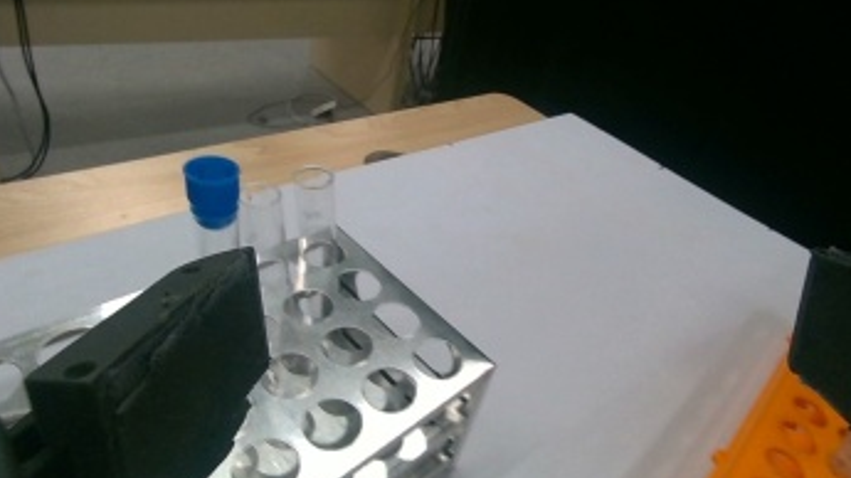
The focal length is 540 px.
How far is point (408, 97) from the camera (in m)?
1.94
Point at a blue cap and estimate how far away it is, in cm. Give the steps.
Position in the image: (210, 171)
Opposite edges: (210, 156), (210, 227)
Span in pixels = 227 - 156 = 71 px
True span ≈ 2.3 cm
Distance from the camera = focal length · true span / span in pixels = 540 · 2.3 / 71 = 17.5 cm
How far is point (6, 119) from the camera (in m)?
1.27
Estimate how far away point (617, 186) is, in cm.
50.5
